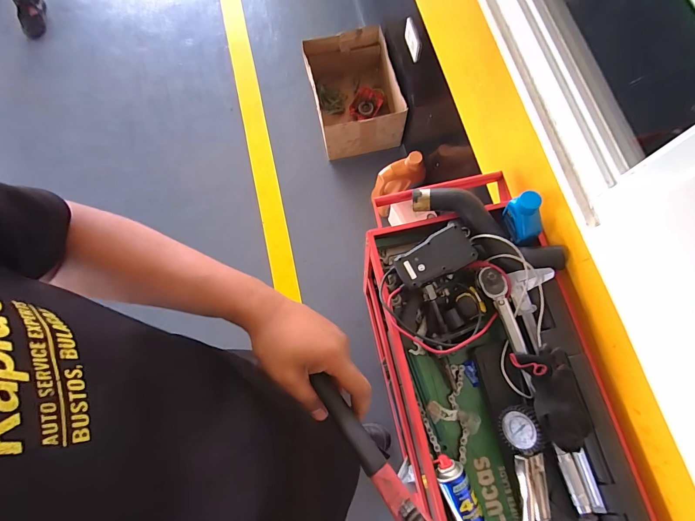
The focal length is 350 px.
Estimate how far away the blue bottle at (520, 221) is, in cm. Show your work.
Edges: (522, 192), (522, 245)
Actual size: about 10.3 cm
Apparent size = 245 - 192 = 53 px
Distance = focal length * actual size / apparent size = 350 * 10.3 / 53 = 68.0 cm
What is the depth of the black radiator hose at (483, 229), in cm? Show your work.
Edges: (419, 189), (556, 270)
Actual size: about 31.0 cm
Apparent size = sqrt((556 - 419)^2 + (270 - 189)^2) = 159 px
Distance = focal length * actual size / apparent size = 350 * 31.0 / 159 = 68.2 cm
